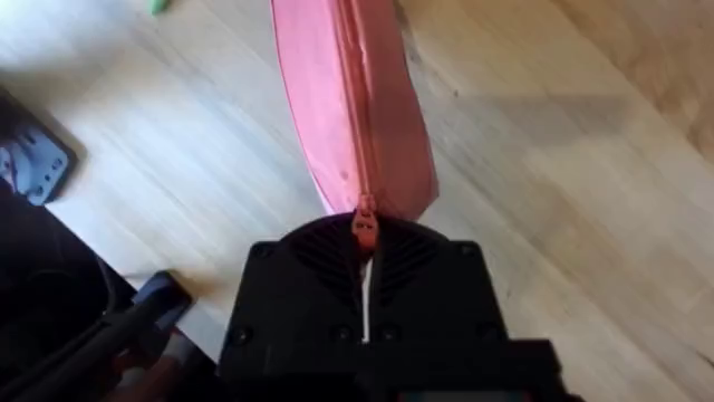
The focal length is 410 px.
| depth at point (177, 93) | 37.2 cm |
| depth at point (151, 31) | 36.3 cm |
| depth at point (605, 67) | 31.7 cm |
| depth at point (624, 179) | 33.4 cm |
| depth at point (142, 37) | 36.5 cm |
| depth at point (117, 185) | 40.2 cm |
